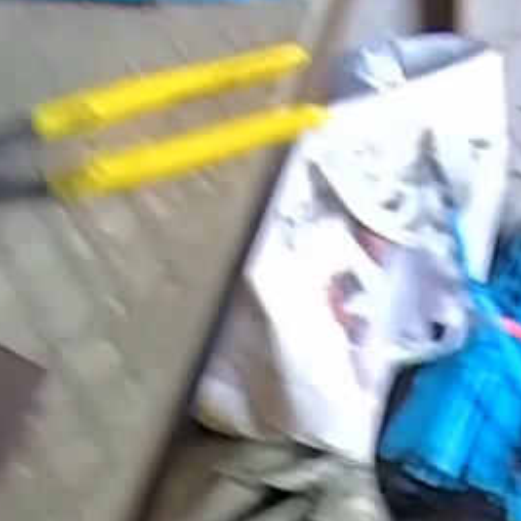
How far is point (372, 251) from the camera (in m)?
0.854
